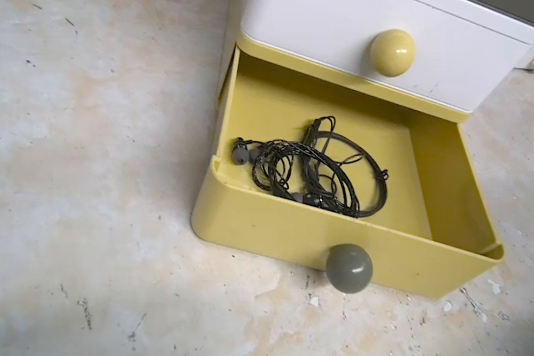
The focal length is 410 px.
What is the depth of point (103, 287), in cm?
23.2
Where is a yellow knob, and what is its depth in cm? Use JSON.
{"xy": [394, 48], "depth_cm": 26.3}
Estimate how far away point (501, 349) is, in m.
0.297
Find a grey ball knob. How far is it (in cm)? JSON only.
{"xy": [350, 263], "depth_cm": 24.5}
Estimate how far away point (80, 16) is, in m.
0.363
